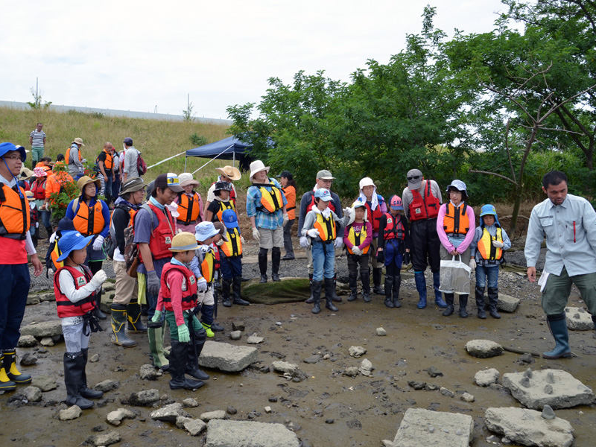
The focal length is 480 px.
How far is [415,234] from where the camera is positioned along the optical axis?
7870mm

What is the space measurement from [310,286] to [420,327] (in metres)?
2.17

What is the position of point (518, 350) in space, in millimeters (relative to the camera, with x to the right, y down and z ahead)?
(2686, 1545, 5928)

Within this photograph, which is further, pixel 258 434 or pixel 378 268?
pixel 378 268

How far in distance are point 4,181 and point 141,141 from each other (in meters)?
23.9

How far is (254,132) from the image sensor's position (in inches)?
627

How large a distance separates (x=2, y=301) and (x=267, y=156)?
11.0 m

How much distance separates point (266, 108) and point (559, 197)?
37.1ft

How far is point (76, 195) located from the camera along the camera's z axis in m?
12.5

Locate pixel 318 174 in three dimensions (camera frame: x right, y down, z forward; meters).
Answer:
(0.33, -0.79, 7.84)

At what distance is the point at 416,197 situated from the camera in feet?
25.7

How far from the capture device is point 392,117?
11120 millimetres

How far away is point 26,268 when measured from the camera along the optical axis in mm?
4854

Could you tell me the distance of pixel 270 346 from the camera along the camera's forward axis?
6.13 m

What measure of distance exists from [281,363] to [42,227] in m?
11.9

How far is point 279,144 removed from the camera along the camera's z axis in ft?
44.1

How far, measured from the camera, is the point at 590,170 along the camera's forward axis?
1239 centimetres

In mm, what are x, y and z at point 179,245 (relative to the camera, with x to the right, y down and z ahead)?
(-1186, 220, 4804)

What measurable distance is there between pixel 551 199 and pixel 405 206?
105 inches

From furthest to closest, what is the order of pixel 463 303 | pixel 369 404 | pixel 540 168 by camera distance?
pixel 540 168, pixel 463 303, pixel 369 404

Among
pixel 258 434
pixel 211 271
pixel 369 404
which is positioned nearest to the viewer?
pixel 258 434

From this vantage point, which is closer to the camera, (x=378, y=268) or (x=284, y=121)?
(x=378, y=268)

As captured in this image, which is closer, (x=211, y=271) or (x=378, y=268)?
(x=211, y=271)
